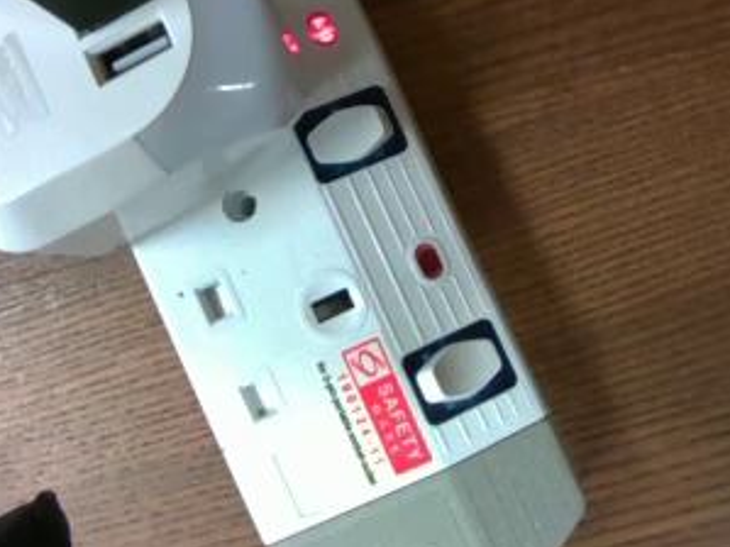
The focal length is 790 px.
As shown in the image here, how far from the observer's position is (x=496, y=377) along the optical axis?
16.2 cm

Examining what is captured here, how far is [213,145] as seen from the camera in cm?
14.2

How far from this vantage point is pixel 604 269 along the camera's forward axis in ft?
0.578

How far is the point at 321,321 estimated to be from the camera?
0.165 metres

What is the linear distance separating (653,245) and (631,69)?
0.133 ft

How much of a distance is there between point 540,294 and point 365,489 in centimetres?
5.9

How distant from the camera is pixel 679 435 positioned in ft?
0.568

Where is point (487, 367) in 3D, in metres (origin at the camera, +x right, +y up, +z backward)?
(0.025, -0.019, -0.162)

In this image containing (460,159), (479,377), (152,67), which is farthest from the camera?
(460,159)

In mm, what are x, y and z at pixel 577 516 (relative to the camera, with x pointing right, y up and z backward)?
(44, -51, -162)

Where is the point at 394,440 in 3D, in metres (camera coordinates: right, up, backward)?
(0.006, -0.034, -0.161)

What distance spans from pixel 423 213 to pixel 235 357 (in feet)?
0.161

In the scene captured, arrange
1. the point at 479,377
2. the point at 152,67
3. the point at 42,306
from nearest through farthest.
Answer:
the point at 152,67, the point at 479,377, the point at 42,306

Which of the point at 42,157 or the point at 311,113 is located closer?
the point at 42,157

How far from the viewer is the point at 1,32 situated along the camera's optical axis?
0.464 ft

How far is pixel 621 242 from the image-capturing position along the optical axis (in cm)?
17.5

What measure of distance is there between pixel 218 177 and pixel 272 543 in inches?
2.97

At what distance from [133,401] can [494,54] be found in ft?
0.395

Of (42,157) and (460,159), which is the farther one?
(460,159)

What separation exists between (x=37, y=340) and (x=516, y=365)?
120mm

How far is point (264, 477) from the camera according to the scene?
6.57 inches

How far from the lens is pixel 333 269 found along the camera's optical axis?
0.538ft

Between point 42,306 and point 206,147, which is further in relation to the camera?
point 42,306
